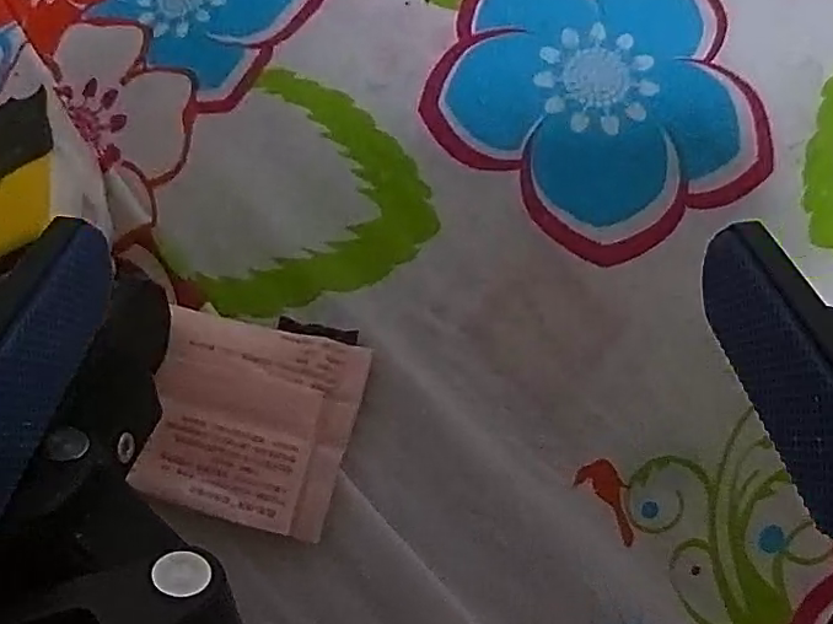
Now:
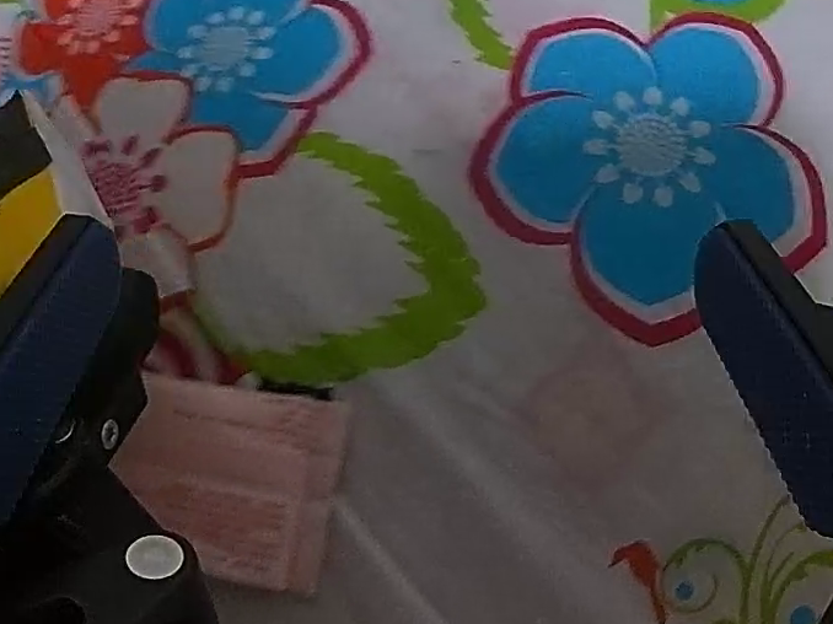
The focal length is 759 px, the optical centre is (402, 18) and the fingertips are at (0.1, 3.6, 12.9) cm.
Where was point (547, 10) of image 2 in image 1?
out of view
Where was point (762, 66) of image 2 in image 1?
[705, 6]
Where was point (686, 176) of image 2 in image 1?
[631, 106]
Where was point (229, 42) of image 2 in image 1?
out of view
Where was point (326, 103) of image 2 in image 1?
[281, 43]
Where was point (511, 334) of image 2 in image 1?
[463, 255]
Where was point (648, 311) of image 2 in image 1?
[598, 232]
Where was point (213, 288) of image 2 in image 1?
[170, 218]
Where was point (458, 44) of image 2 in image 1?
out of view
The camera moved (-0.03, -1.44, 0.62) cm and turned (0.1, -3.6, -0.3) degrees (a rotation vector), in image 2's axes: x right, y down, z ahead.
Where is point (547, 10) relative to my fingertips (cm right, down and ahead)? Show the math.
Same point in image 1: out of view, so can't triangulate
Depth by eye ≈ 19.4 cm
Right of the camera = (x - centre x) × depth / focal length = (547 - 402) × 19.4 / 759 = 3.7 cm
Down from the camera = (y - centre y) × depth / focal length = (10 - 18) × 19.4 / 759 = -0.2 cm
Offset = (right, down, depth) - fingertips = (3.7, -0.2, 19.4) - (0.1, 3.6, 12.9) = (3.6, -3.8, 6.5) cm
If I closed now, would that point be between the fingertips? no
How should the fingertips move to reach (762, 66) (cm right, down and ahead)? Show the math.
Same point in image 1: (705, 6)
Lens distortion: too large to triangulate
Depth by eye ≈ 17.1 cm
Right of the camera ≈ 8.8 cm
Down from the camera ≈ 1.2 cm
Offset = (right, down, depth) - fingertips = (8.8, 1.2, 17.1) - (0.1, 3.6, 12.9) = (8.7, -2.4, 4.2) cm
If I closed now, would that point be between the fingertips? no
